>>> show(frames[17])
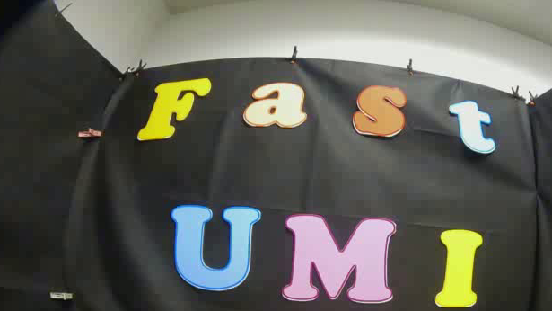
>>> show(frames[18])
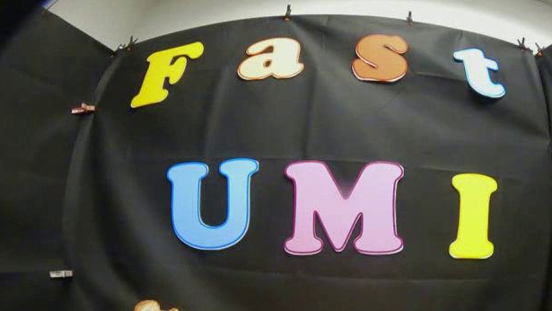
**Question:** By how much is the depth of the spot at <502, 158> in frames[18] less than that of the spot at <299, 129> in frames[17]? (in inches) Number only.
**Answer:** 11.7

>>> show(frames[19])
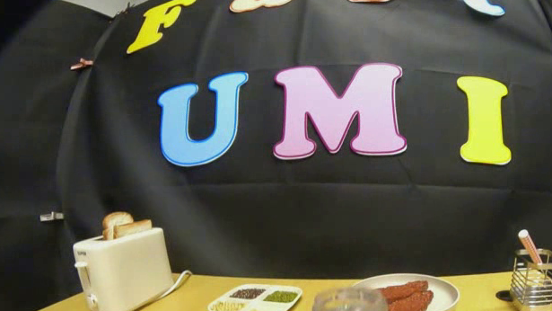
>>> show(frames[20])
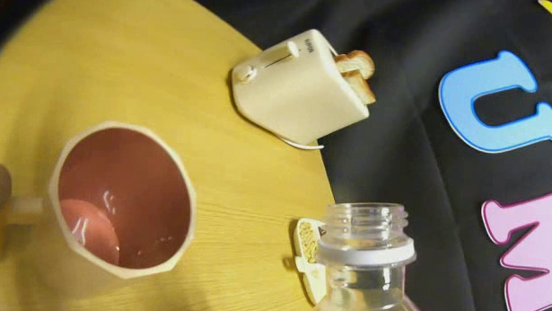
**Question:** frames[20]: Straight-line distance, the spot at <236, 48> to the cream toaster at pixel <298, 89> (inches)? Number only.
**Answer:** 10.5

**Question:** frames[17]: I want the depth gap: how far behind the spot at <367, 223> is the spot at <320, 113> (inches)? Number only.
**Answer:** 8.4

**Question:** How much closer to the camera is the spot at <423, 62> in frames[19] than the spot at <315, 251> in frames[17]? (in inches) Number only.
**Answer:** 4.4

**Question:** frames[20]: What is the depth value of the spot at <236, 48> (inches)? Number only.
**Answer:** 23.1

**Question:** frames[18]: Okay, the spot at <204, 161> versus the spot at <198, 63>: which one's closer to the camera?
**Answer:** spot at <204, 161>

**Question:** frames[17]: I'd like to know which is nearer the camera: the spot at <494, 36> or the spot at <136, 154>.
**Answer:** spot at <136, 154>

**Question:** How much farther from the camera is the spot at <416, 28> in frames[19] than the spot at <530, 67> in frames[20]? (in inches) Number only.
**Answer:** 7.9

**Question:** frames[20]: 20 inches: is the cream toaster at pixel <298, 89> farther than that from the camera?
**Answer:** Nope.

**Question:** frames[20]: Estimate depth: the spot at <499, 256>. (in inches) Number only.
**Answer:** 18.5

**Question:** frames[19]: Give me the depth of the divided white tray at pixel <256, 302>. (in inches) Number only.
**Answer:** 17.3

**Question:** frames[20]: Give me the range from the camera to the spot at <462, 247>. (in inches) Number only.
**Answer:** 20.5

